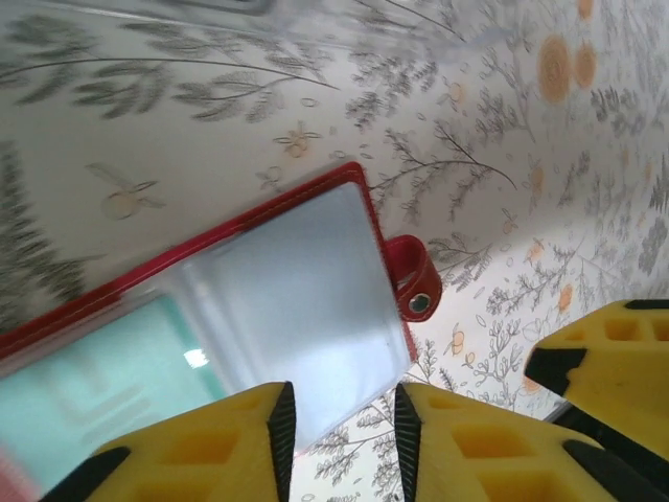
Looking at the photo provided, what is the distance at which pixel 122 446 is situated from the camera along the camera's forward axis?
6.3cm

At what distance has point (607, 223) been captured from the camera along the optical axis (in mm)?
333

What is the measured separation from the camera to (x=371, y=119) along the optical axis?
0.172 meters

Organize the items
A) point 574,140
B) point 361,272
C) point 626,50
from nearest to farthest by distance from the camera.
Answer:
point 361,272, point 574,140, point 626,50

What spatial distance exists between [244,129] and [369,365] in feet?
0.358

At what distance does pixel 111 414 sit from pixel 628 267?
1.396 ft

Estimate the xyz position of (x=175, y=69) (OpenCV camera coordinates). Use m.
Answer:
(-0.050, -0.056, 0.124)

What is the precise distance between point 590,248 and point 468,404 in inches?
11.87

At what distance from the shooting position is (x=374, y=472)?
207 mm

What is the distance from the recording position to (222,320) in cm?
13.6

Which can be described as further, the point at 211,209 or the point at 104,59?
the point at 211,209

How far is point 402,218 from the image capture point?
7.55 inches

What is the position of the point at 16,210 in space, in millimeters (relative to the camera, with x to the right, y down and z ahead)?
(-85, -11, 107)

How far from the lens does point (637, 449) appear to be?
1.061 ft

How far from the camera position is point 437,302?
0.633 ft

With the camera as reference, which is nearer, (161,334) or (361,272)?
(161,334)

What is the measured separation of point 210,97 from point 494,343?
218 mm

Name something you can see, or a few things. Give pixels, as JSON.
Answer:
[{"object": "clear sleeve", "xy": [303, 293]}]
